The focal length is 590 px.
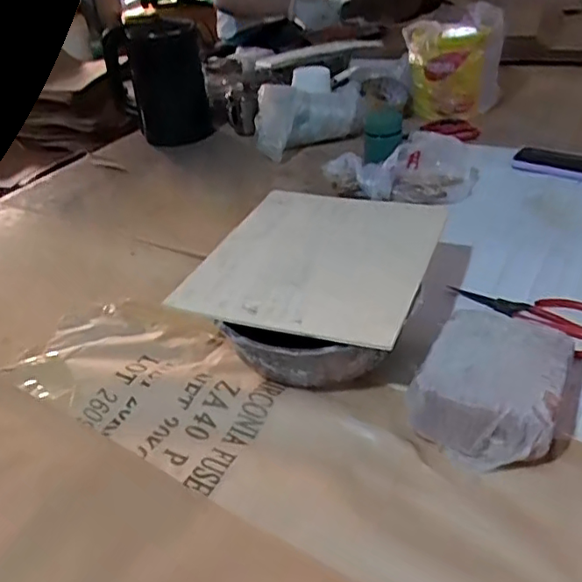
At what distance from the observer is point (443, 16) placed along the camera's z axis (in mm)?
1386

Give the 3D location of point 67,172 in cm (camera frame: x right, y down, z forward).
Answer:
(-44.8, -23.8, 118.0)

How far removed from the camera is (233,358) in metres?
0.621

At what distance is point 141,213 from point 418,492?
0.692 meters

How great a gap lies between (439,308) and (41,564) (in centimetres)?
52.3

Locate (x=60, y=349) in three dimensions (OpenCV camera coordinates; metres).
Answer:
(-0.267, 0.067, 0.681)

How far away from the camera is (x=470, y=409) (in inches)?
18.82

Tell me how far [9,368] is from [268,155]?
25.90 inches

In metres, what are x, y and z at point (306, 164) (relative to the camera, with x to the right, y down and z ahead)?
(0.030, -0.246, 1.141)

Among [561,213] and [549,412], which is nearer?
[549,412]

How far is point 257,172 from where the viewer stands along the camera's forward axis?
108.7 cm

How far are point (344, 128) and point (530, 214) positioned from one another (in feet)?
1.611

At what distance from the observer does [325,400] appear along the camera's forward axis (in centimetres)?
57.1

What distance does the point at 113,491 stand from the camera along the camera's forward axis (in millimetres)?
481

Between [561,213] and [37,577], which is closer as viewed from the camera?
[37,577]

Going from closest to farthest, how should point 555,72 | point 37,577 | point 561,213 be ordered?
point 37,577 → point 561,213 → point 555,72

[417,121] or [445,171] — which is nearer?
[445,171]

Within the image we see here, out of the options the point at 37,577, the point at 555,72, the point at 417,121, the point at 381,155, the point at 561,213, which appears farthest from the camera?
the point at 555,72

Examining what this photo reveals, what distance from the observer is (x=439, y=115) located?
51.45 inches

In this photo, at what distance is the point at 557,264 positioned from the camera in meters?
0.897

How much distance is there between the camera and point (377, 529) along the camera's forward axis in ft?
1.487

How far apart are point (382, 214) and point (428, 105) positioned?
685 mm

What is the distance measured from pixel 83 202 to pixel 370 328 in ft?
2.315
